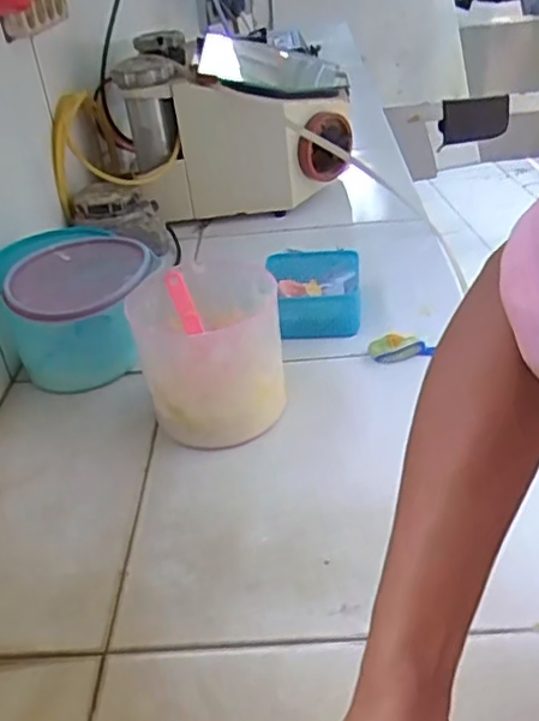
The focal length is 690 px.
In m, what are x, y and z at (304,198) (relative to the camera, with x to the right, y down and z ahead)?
(0.063, -0.291, 1.256)

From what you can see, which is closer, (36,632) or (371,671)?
(371,671)

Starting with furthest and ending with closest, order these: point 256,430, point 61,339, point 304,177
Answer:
point 304,177 > point 61,339 > point 256,430

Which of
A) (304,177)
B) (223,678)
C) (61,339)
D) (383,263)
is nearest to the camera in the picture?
(223,678)

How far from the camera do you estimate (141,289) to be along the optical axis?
0.75 metres

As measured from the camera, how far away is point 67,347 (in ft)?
2.86

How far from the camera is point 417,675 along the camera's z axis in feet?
1.07

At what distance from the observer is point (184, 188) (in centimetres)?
117.4

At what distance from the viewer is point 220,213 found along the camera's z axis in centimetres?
122.0

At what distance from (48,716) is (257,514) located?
243 millimetres

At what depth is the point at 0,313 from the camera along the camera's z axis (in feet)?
2.83

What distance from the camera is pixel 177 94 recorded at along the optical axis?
1.09 meters

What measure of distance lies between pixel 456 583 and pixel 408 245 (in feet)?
2.68

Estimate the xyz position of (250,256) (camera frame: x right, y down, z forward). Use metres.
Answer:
(-0.033, -0.180, 1.206)

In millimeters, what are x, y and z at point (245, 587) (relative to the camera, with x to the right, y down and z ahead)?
(-21, 198, 602)

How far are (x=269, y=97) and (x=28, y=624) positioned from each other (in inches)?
33.75

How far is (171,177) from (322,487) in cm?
67.5

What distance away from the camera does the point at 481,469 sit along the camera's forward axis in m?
0.35

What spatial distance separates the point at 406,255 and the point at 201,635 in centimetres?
69.6

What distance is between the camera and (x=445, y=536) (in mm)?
342

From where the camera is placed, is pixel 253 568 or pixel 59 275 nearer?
pixel 253 568

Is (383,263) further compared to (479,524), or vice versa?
(383,263)

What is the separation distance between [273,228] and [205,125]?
21.3 cm
